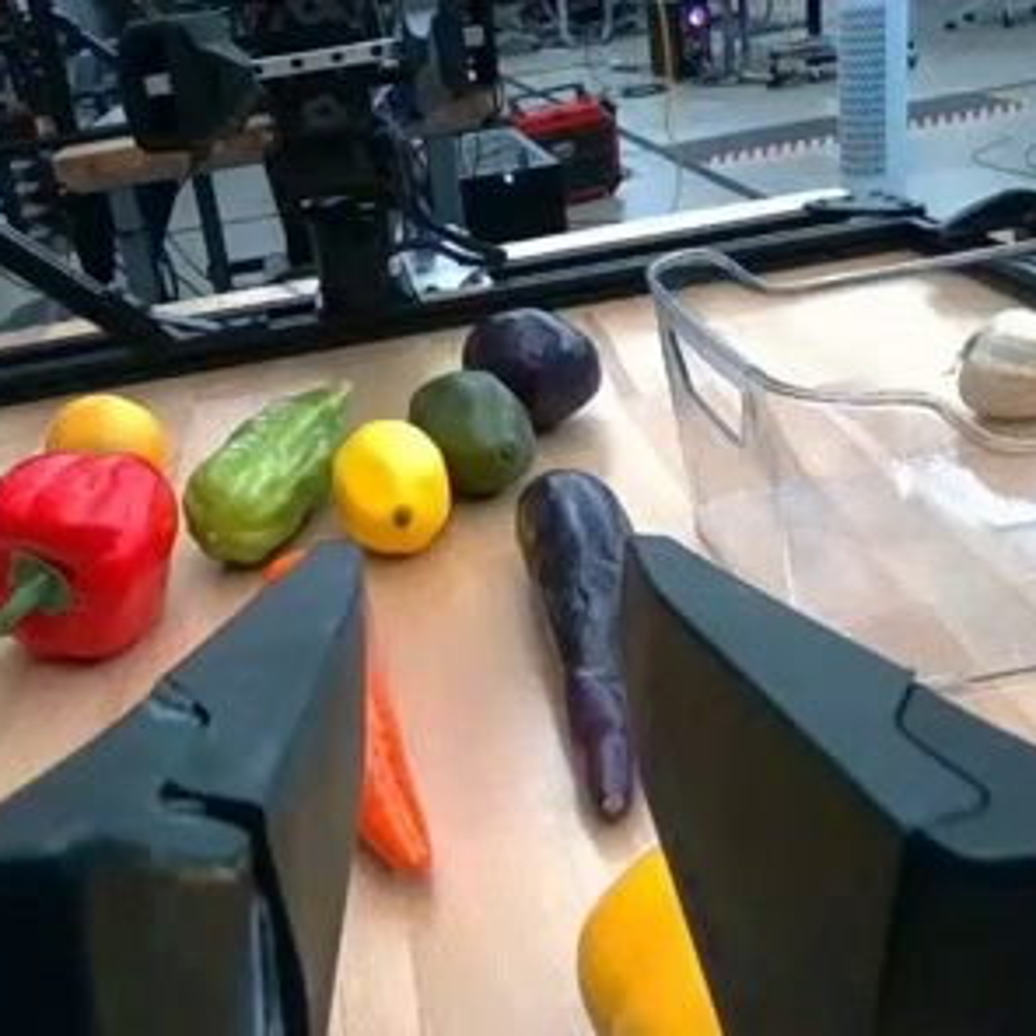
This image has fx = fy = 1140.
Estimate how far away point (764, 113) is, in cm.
445.6
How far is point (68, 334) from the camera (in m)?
0.834
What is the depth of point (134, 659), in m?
0.441
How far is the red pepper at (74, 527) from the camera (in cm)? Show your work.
Real span ≈ 7.6 cm
Endpoints: (69, 655), (78, 456)
Span in the image = √((78 − 69)² + (655 − 456)²) = 199 px
Distance = focal length × real span / span in the image = 1140 × 7.6 / 199 = 43.5 cm
